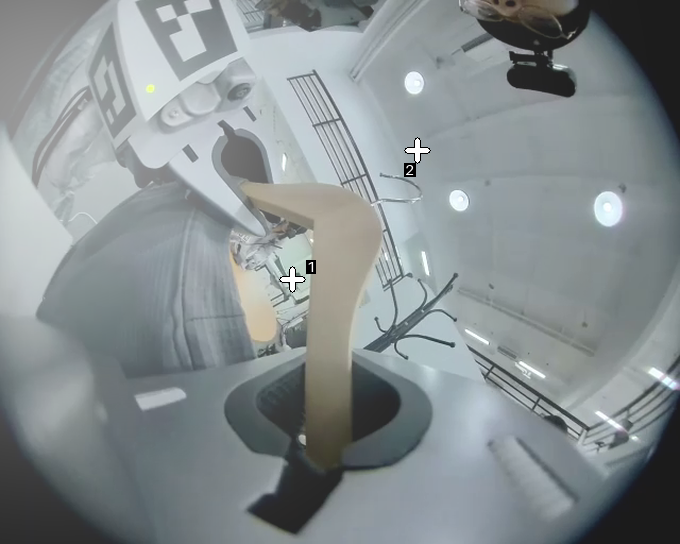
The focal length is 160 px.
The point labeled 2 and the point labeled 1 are 16ft apart.
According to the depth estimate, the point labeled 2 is 11ft from the camera.
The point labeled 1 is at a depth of 14ft.
